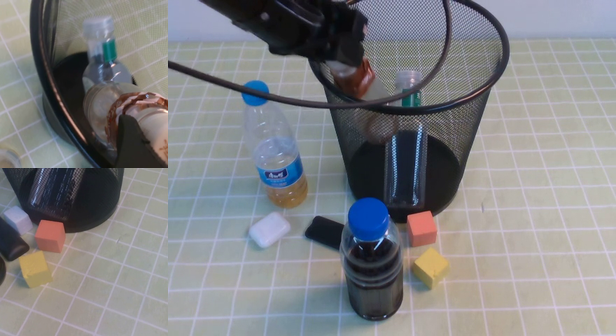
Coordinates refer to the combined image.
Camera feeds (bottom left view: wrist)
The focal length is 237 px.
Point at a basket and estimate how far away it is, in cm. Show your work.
Pixel: (86, 203)
Opposite edges: (18, 200), (118, 200)
Apparent size = 118 - 18 = 100 px
True size ≈ 17.0 cm
Depth = focal length × true size / apparent size = 237 × 17.0 / 100 = 40.3 cm
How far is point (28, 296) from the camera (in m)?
0.346
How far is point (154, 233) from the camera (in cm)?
41.4
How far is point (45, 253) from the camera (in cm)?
38.5
